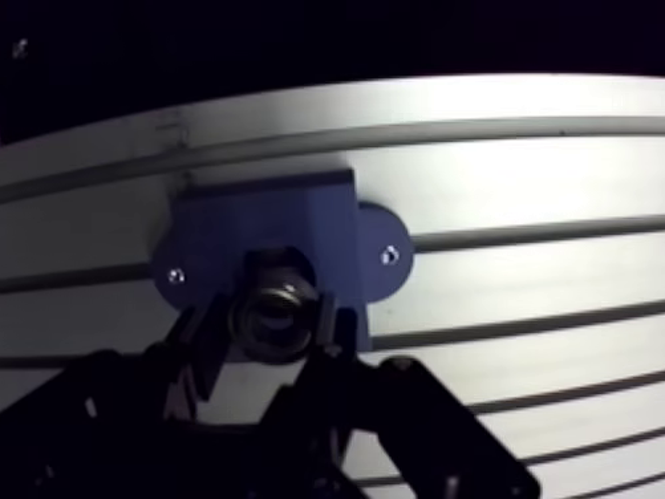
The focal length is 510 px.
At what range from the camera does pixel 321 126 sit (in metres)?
0.208

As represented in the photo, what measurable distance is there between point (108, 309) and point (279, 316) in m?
0.118

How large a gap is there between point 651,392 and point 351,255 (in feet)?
0.694

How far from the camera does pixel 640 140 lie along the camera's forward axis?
8.03 inches

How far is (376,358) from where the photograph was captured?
0.808 feet

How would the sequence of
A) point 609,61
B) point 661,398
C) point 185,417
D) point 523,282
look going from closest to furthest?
point 185,417 → point 609,61 → point 523,282 → point 661,398

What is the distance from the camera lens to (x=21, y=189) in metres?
0.226

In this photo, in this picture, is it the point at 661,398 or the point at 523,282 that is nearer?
the point at 523,282

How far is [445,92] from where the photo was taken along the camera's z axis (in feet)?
0.662

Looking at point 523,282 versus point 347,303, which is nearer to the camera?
point 347,303

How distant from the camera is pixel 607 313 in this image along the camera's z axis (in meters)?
0.242

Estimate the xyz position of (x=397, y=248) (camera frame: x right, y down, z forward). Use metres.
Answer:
(0.028, 0.000, 0.215)

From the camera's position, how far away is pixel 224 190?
206 mm

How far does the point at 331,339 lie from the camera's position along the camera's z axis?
148 millimetres

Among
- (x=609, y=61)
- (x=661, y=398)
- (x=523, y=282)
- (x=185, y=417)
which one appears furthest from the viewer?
(x=661, y=398)

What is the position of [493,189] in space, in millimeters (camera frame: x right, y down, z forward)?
(70, -27, 216)

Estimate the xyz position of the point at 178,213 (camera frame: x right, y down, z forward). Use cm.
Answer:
(-6.3, -1.5, 20.1)

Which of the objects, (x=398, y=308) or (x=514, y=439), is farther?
(x=514, y=439)

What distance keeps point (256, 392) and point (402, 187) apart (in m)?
0.130

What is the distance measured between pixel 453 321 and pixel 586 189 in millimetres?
90

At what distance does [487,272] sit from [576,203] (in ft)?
0.177

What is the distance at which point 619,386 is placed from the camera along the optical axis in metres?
0.258
